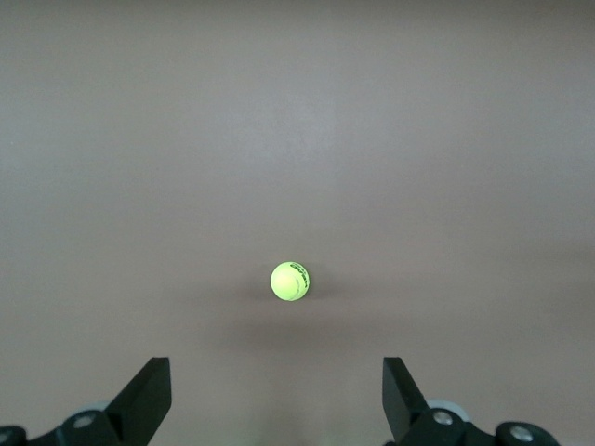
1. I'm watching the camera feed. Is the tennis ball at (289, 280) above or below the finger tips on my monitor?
Above.
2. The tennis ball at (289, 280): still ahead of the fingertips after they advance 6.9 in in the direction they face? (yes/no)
Yes.
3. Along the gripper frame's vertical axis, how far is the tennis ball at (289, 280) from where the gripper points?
Down by 2.5 in.
